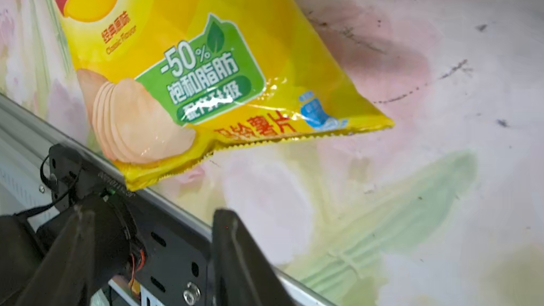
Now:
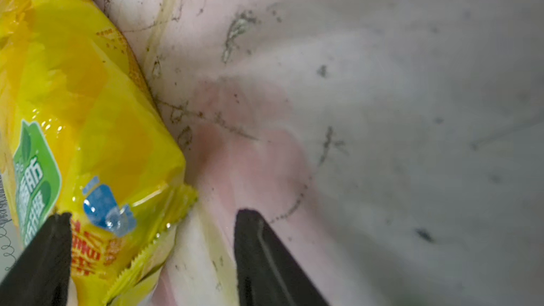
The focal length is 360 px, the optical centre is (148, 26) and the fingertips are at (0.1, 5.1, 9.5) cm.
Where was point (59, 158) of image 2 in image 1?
[264, 64]
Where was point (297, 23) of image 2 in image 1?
out of view
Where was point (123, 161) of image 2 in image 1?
[316, 78]
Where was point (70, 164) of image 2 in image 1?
[280, 73]
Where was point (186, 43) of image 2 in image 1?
out of view
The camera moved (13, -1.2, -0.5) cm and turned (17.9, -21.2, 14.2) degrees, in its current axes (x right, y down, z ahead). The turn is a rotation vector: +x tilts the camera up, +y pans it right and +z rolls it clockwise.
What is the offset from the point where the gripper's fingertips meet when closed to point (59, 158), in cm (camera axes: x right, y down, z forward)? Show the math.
Match in image 1: (264, 64)
Lens distortion: small
Corrected for the turn = (264, 64) rotated by (-17.9, 21.2, -14.2) degrees = (485, 149)
Parallax in x = 485 - 59 = 426 px
Pixels from centre = 485 - 148 = 337 px
Depth = (focal length * move right - pixels from centre * move ahead) / parallax = (360 * 13 - 337 * (-0.5)) / 426 = (4680 - (-168.5)) / 426 = 4848.5 / 426 = 11.4 cm
Right of the camera ≈ -2.8 cm
Down from the camera ≈ 3.9 cm
Offset = (right, down, depth) - fingertips = (-2.8, 3.9, 11.4) - (0.1, 5.1, 9.5) = (-2.9, -1.2, 1.9) cm
Between the fingers? no
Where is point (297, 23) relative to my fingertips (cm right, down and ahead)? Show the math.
Match in image 1: out of view, so can't triangulate
Estimated depth ≈ 9.2 cm
Right of the camera = (x - centre x) * depth / focal length = (297 - 148) * 9.2 / 360 = 3.8 cm
Down from the camera = (y - centre y) * depth / focal length = (23 - 26) * 9.2 / 360 = -0.1 cm
Offset = (right, down, depth) - fingertips = (3.8, -0.1, 9.2) - (0.1, 5.1, 9.5) = (3.7, -5.2, -0.3) cm
Between the fingers? no
